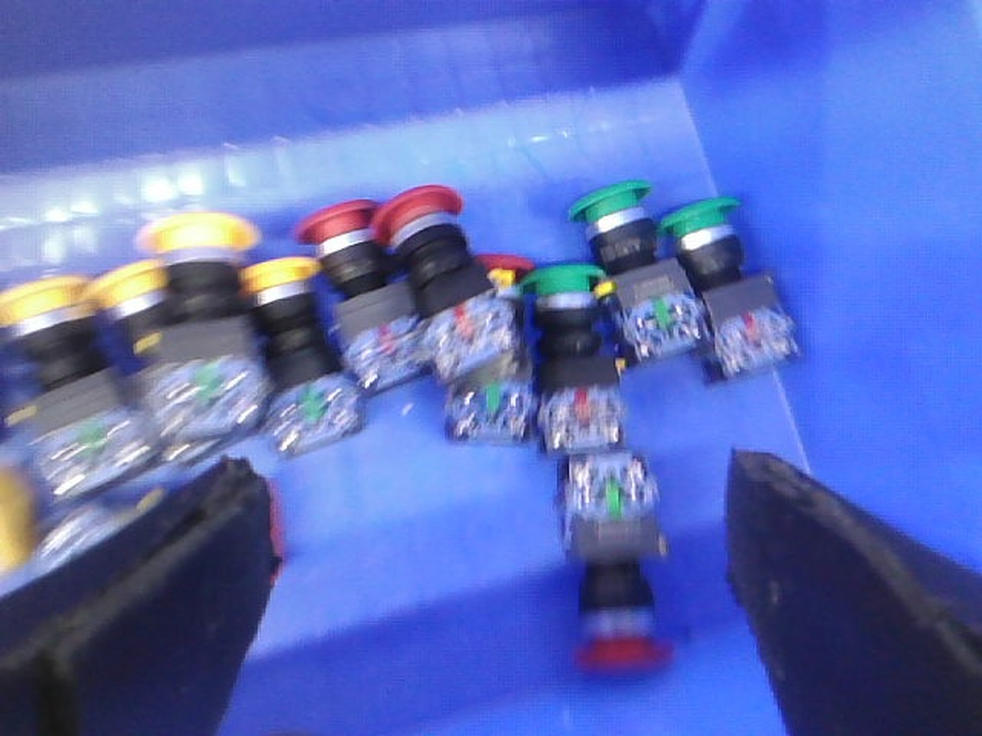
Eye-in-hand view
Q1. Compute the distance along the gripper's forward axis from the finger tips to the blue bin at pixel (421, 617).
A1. Around 14.9 cm forward.

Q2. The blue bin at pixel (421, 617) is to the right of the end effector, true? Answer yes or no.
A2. No

